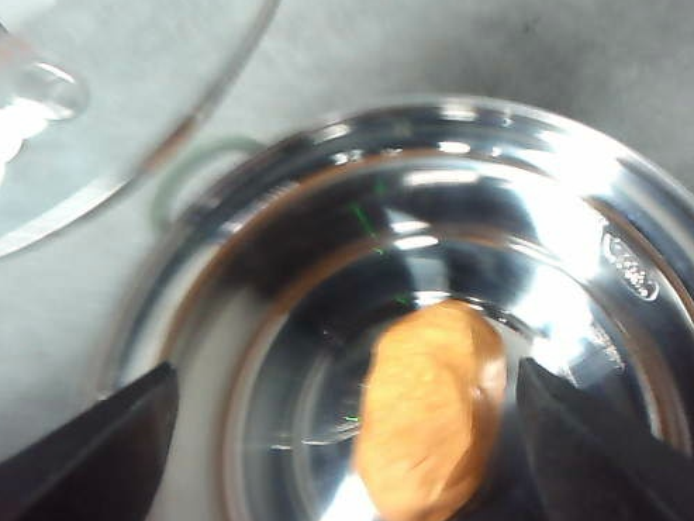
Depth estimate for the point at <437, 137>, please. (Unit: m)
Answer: Roughly 0.249 meters from the viewpoint.
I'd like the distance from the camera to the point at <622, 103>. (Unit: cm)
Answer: Somewhere near 38.4 centimeters.
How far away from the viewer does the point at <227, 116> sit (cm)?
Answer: I'd say 46.1 centimeters.
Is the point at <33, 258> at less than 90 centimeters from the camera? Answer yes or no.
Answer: Yes.
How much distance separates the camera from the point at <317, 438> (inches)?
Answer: About 12.5 inches.
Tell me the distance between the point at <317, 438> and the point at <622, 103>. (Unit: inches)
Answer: Around 10.5 inches, point to point.
